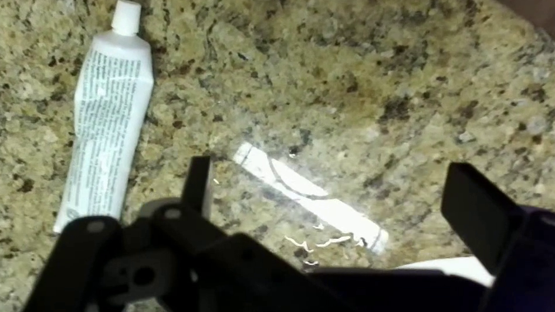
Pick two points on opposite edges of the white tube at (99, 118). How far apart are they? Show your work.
Real span ≈ 4.5 cm
Edge pixels: (73, 112), (141, 128)
Apparent span = √((141 − 73)² + (128 − 112)²) = 70 px
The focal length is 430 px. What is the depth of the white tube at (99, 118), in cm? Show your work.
Depth = focal length × real span / apparent span = 430 × 4.5 / 70 = 27.6 cm
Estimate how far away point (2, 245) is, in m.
0.333
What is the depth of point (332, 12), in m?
0.271
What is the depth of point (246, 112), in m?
0.290
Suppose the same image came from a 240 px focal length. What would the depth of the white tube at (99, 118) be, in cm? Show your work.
Depth = focal length × real span / apparent span = 240 × 4.5 / 70 = 15.4 cm
